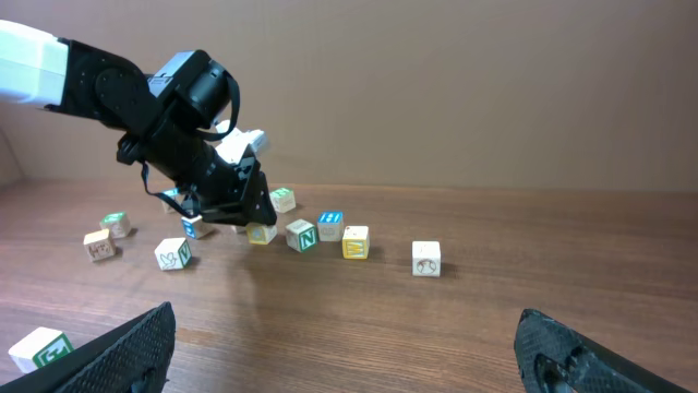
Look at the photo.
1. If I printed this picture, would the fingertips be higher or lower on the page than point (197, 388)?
In the picture, the fingertips appear higher than point (197, 388).
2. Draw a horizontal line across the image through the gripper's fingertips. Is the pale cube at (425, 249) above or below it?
In the image, the pale cube at (425, 249) is above the gripper's fingertips.
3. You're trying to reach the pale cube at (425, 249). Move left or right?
The pale cube at (425, 249)? right.
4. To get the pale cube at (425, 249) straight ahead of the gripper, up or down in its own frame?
To aim directly at the pale cube at (425, 249), the end effector must shift, in its own frame, down.
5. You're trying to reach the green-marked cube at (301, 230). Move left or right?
The green-marked cube at (301, 230)? left.
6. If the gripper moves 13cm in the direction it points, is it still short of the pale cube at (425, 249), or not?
Yes
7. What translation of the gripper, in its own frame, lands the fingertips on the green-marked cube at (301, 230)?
Move 6.0cm to the left, 16.4cm down and 33.1cm forward.
